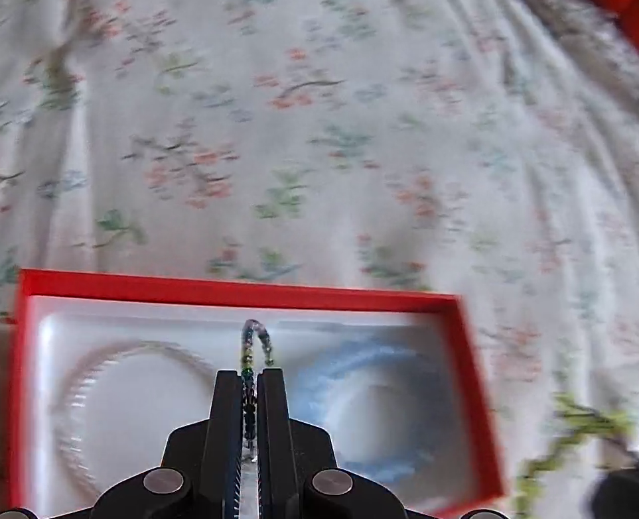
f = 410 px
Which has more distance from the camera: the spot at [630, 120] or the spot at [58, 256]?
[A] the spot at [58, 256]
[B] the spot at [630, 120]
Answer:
[B] the spot at [630, 120]
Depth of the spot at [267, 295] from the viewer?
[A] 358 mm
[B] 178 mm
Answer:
[B] 178 mm
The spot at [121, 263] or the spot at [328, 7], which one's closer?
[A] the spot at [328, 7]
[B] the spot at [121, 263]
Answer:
[B] the spot at [121, 263]
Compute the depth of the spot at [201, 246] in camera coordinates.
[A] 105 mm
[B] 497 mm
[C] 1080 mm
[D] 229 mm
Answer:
[D] 229 mm
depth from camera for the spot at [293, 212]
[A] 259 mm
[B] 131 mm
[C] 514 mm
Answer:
[A] 259 mm
